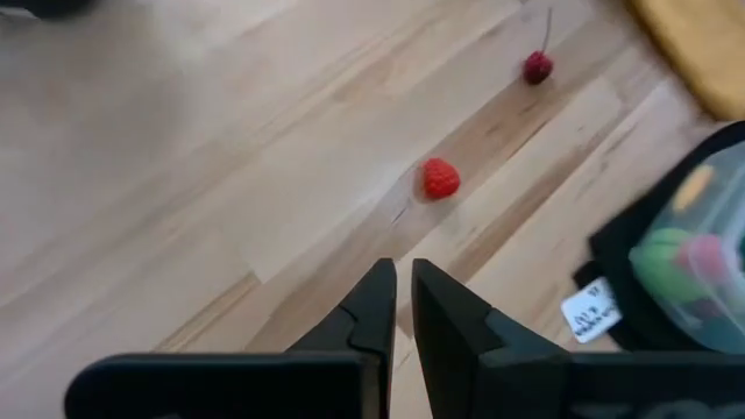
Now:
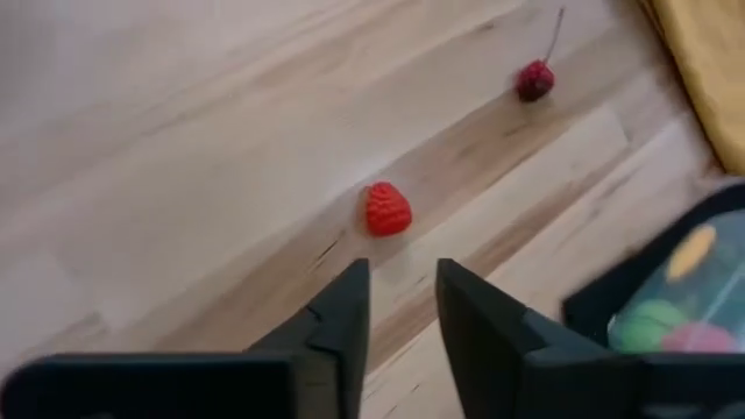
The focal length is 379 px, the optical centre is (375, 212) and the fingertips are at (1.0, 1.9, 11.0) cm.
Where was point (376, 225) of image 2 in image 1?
[435, 189]
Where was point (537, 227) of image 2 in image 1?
[558, 181]
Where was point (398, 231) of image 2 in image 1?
[450, 194]
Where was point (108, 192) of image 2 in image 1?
[245, 187]
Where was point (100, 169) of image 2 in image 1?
[237, 172]
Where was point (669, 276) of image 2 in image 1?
[676, 209]
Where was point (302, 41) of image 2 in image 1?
[356, 66]
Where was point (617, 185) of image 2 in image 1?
[620, 141]
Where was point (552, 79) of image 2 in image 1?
[551, 64]
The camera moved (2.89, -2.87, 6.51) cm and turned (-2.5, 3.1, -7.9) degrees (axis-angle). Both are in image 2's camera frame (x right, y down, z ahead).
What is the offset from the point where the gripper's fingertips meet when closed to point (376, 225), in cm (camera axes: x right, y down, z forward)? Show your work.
Match in image 1: (435, 189)
Lens distortion: small
Corrected for the turn = (435, 189) rotated by (2.5, -3.1, 7.9) degrees = (418, 180)
Shift in y = 180 − 225 = -45 px
Pixels from centre = 180 − 212 = -32 px
Depth = (focal length × move down − pixels from centre × move ahead) / shift = (379 × (-2.87) − (-32) × 6.51) / (-45) = (-1087.73 − (-208.32)) / (-45) = -879.41 / (-45) = 19.5 cm
Right of the camera = (x − centre x) × depth / focal length = (376 − 375) × 19.5 / 379 = 0.1 cm
Down from the camera = (y − centre y) × depth / focal length = (225 − 212) × 19.5 / 379 = 0.7 cm
Offset = (right, down, depth) − fingertips = (0.1, 0.7, 19.5) − (1.0, 1.9, 11.0) = (-0.9, -1.2, 8.5) cm
Between the fingers? no
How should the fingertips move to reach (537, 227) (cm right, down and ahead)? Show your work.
Match in image 1: (558, 181)
Lens distortion: small
Corrected for the turn = (558, 181) rotated by (2.5, -3.1, 7.9) degrees = (537, 189)
Shift in y = 189 − 227 = -38 px
Pixels from centre = 189 − 212 = -23 px
Depth = (focal length × move down − pixels from centre × move ahead) / shift = (379 × (-2.87) − (-23) × 6.51) / (-38) = (-1087.73 − (-149.73)) / (-38) = -938 / (-38) = 24.7 cm
Right of the camera = (x − centre x) × depth / focal length = (537 − 375) × 24.7 / 379 = 10.6 cm
Down from the camera = (y − centre y) × depth / focal length = (227 − 212) × 24.7 / 379 = 1.0 cm
Offset = (right, down, depth) − fingertips = (10.6, 1.0, 24.7) − (1.0, 1.9, 11.0) = (9.6, -0.9, 13.7) cm
Between the fingers? no
